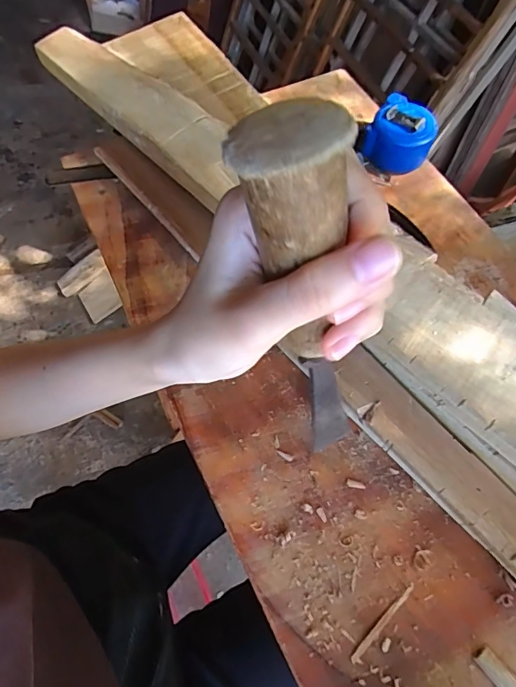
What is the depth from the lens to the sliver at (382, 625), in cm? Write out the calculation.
Opposite edges: (412, 583), (352, 663)
Actual size across the line of sight ≈ 6.0 cm
Size in the image = √((412 - 352)² + (663 - 583)²) = 100 px
Focal length ≈ 450 px
Depth = focal length · actual size / size in the image = 450 · 6.0 / 100 = 27.0 cm
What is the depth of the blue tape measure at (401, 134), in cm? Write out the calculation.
Opposite edges: (415, 102), (377, 172)
Actual size across the line of sight ≈ 7.6 cm
Size in the image = √((415 - 377)² + (172 - 102)²) = 80 px
Depth = focal length · actual size / size in the image = 450 · 7.6 / 80 = 42.8 cm
